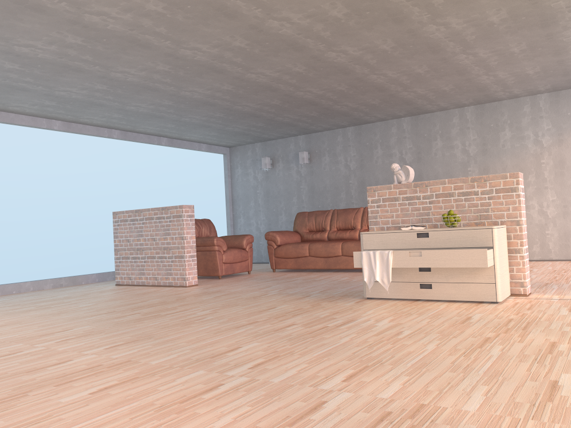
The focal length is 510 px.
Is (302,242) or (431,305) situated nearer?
(431,305)

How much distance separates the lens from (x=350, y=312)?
3.96 meters

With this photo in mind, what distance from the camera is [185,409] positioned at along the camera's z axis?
6.47 feet

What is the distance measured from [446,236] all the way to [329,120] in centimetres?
476

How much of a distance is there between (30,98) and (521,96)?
22.4 feet

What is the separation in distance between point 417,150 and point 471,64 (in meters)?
2.74

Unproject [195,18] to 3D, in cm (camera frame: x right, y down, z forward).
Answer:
(-75, -163, 424)

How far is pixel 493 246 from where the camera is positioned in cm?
399

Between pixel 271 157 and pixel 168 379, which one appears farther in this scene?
pixel 271 157

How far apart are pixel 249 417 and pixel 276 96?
18.2ft

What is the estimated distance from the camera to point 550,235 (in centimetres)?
743

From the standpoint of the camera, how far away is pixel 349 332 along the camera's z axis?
3.24m

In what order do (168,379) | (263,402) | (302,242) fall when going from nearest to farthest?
(263,402), (168,379), (302,242)

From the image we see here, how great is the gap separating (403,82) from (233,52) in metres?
2.47

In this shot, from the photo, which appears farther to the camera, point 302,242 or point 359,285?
point 302,242

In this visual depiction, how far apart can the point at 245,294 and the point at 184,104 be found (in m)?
3.00

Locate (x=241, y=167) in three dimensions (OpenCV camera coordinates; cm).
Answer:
(-91, -97, 1064)

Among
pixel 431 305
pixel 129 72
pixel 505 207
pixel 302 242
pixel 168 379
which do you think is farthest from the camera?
pixel 302 242

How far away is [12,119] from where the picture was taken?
23.0ft

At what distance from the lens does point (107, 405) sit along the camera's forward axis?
2070mm

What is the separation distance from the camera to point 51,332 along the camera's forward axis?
3.81 m

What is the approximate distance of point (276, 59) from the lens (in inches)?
211

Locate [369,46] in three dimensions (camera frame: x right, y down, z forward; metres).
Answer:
(0.84, -1.69, 5.10)
